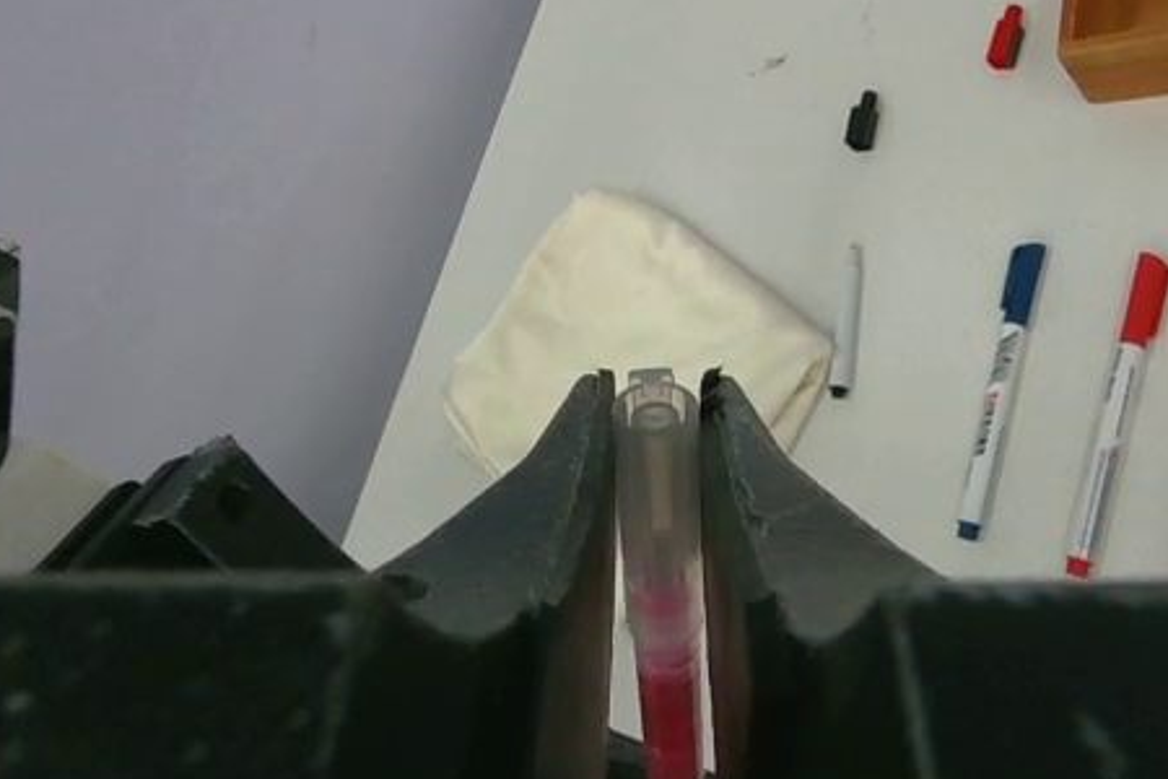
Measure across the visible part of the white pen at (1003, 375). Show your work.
Physical size ≈ 13.7 cm
Edges: (970, 541), (1029, 246)
Size in pixels = √((1029 - 970)² + (541 - 246)²) = 301 px
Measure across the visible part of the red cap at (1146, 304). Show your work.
Physical size ≈ 3.7 cm
Edges: (1137, 342), (1157, 259)
Size in pixels = √((1157 - 1137)² + (342 - 259)²) = 85 px
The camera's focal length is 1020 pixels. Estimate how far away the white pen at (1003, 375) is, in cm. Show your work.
Distance = focal length · physical size / size in pixels = 1020 · 13.7 / 301 = 46.4 cm
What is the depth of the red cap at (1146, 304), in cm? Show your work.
Distance = focal length · physical size / size in pixels = 1020 · 3.7 / 85 = 44.4 cm
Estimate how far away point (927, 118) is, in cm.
54.7
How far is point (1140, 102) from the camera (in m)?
0.474
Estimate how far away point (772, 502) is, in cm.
9.5
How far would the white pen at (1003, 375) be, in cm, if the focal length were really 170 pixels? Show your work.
Distance = focal length · physical size / size in pixels = 170 · 13.7 / 301 = 7.7 cm
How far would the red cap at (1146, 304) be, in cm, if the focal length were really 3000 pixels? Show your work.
Distance = focal length · physical size / size in pixels = 3000 · 3.7 / 85 = 130.6 cm
